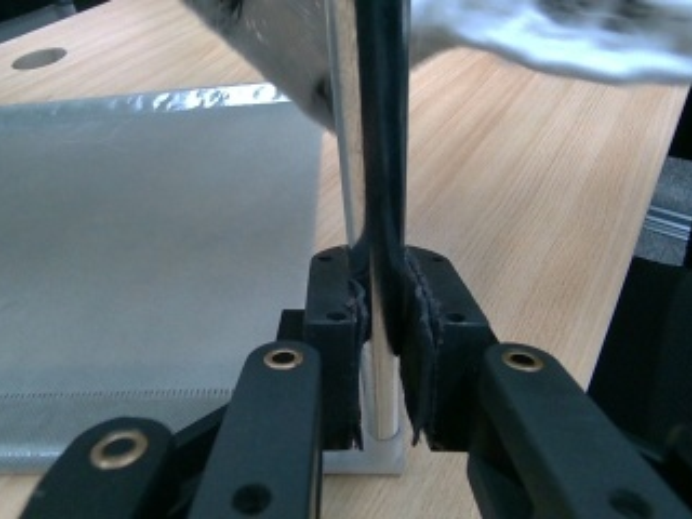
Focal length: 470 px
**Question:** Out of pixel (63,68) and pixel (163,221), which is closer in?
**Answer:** pixel (163,221)

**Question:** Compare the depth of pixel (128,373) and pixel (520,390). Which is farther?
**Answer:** pixel (128,373)

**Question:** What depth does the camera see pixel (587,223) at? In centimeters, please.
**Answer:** 22.5

